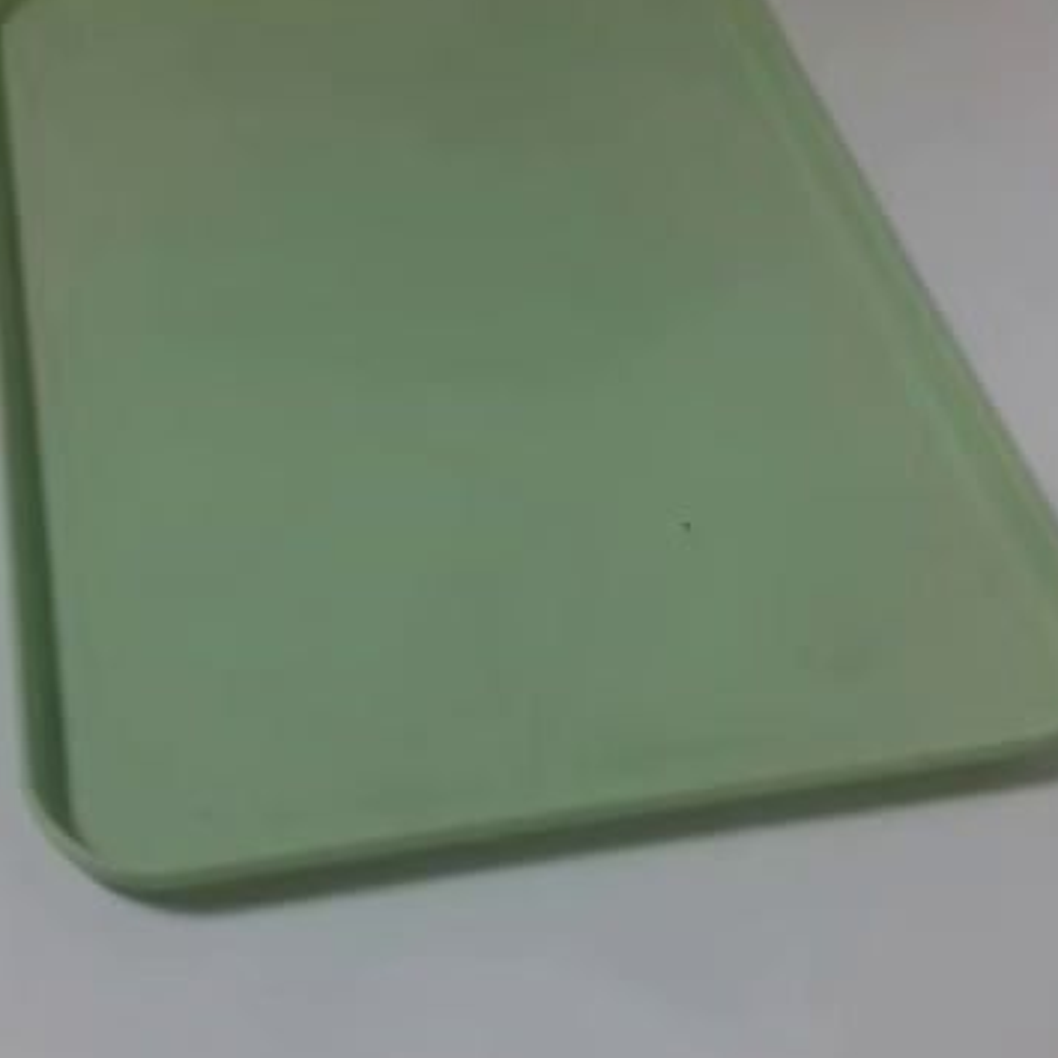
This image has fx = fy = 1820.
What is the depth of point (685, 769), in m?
0.42
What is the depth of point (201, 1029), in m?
0.39
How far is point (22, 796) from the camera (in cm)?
42.2
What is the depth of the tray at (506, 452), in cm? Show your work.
Actual span ~ 25.5 cm
Opposite edges: (7, 438), (925, 292)
Span in pixels = sqrt((925 - 7)**2 + (438 - 292)**2) = 930 px
Distance from the camera = focal length * actual span / span in pixels = 1820 * 25.5 / 930 = 49.9 cm
